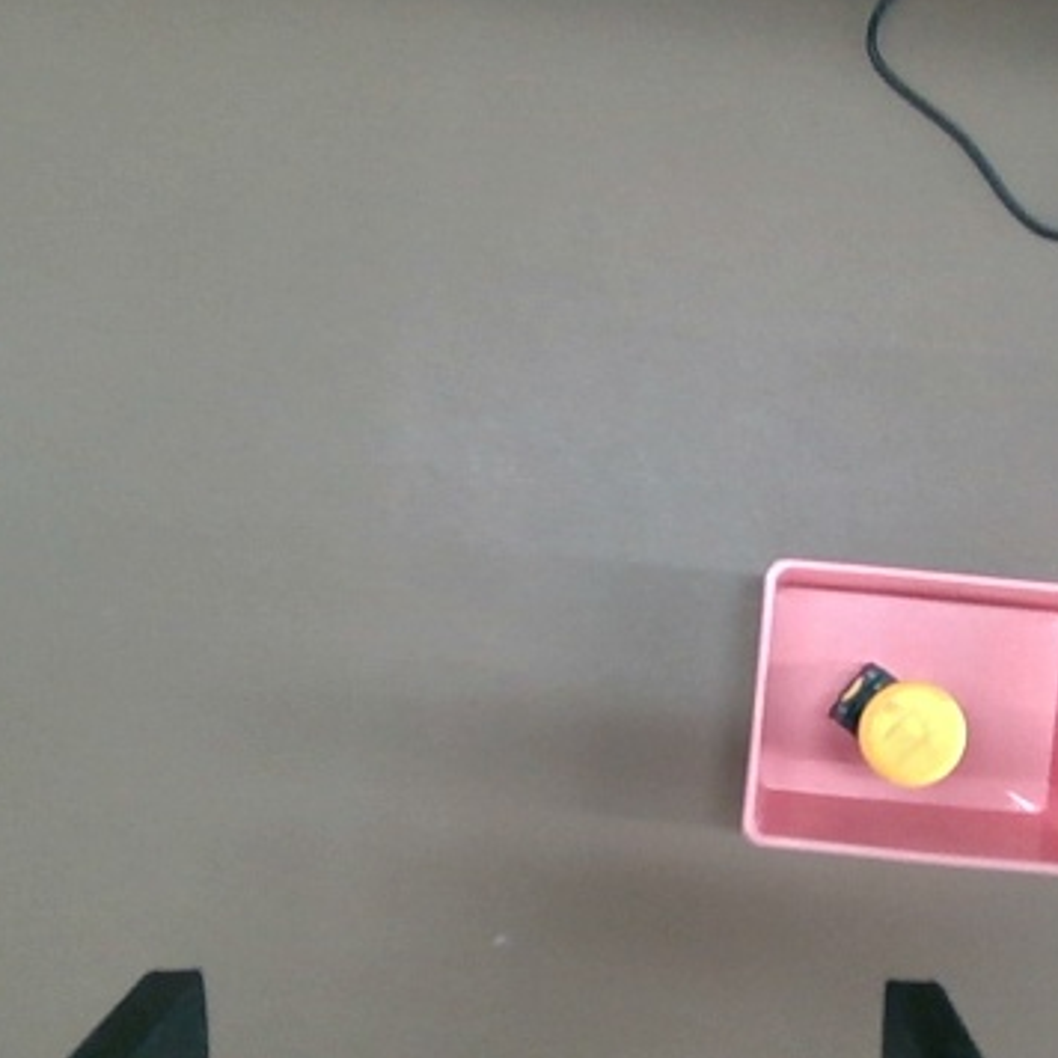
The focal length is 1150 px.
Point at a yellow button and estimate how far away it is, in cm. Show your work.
Position in the image: (910, 732)
Endpoints: (857, 734), (964, 734)
Span in pixels = 964 - 857 = 107 px
True span ~ 3.8 cm
Distance from the camera = focal length * true span / span in pixels = 1150 * 3.8 / 107 = 40.8 cm
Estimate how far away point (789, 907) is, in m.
0.508
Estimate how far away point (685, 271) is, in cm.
50.5
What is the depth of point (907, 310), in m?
0.501
